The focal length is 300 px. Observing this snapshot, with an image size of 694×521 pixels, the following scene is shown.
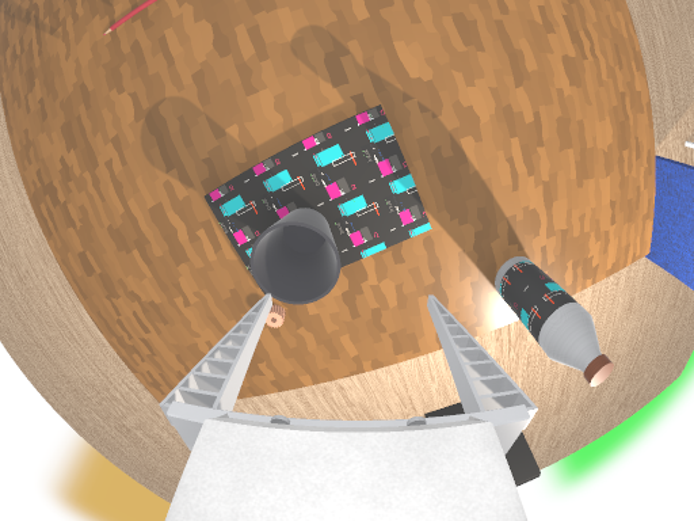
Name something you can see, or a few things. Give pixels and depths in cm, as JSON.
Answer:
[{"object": "gear", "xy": [275, 316], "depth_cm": 35.6}, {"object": "book", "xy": [331, 183], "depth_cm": 29.7}, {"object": "pen", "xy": [129, 15], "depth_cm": 19.7}, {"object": "bottle", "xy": [553, 318], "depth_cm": 24.5}, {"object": "cup", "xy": [297, 258], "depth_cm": 31.4}]

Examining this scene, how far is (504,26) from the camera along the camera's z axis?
228 mm

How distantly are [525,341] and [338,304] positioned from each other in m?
1.795

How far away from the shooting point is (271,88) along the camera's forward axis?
26.2cm

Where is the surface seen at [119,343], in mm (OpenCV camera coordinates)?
(-401, 147, 404)

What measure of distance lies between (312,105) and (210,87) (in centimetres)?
11.4

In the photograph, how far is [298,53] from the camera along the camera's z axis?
0.247 metres

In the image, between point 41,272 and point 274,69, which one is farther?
point 41,272

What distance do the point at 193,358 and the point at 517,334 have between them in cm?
180.7

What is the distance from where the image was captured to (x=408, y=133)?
286 mm

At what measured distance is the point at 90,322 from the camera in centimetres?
153.0

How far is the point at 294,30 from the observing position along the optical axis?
0.236 m

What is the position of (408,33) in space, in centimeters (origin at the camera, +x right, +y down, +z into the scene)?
(6.3, -23.3, 23.9)

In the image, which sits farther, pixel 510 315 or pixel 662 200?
pixel 662 200

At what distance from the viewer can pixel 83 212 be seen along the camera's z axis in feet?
0.997

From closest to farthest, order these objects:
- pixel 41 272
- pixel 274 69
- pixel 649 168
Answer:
pixel 274 69 → pixel 649 168 → pixel 41 272

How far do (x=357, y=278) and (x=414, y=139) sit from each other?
0.174 m

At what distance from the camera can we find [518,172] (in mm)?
303
